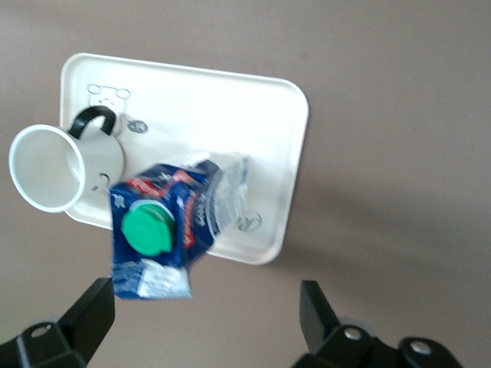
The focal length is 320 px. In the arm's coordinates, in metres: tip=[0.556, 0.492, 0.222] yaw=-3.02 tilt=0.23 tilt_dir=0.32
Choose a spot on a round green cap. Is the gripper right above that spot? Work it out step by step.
Round green cap: at (148, 225)
Where the gripper would land: (263, 193)
Error right in the picture ≈ -0.045 m
Error up in the picture ≈ 0.024 m, after correcting for the viewing angle (in raw pixels, the point is below the landing spot)
Picture right, in the arm's axes = (cos(yaw), sin(yaw)) = (cos(-3.02), sin(-3.02)) = (-0.993, -0.121)
Picture up, in the arm's axes = (-sin(yaw), cos(yaw)) = (0.121, -0.993)
Move = error right × picture right + error up × picture up = -0.045 × (-0.993, -0.121) + 0.024 × (0.121, -0.993) = (0.048, -0.018) m
Goal = tip + move = (0.556, 0.492) + (0.048, -0.018) = (0.604, 0.474) m
Length of the move = √(0.048² + (-0.018)²) = 0.051 m
Lined up (within 0.02 m)? 0.051 ≥ 0.02, so no
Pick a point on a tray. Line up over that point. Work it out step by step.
Tray: at (175, 109)
Where the gripper would land: (263, 193)
Error right in the picture ≈ -0.107 m
Error up in the picture ≈ 0.100 m
Picture right, in the arm's axes = (cos(yaw), sin(yaw)) = (cos(-3.02), sin(-3.02)) = (-0.993, -0.121)
Picture up, in the arm's axes = (-sin(yaw), cos(yaw)) = (0.121, -0.993)
Move = error right × picture right + error up × picture up = -0.107 × (-0.993, -0.121) + 0.100 × (0.121, -0.993) = (0.118, -0.086) m
Goal = tip + move = (0.556, 0.492) + (0.118, -0.086) = (0.674, 0.406) m
Length of the move = √(0.118² + (-0.086)²) = 0.146 m
Lined up before moving (within 0.02 m)? 0.146 ≥ 0.02, so no
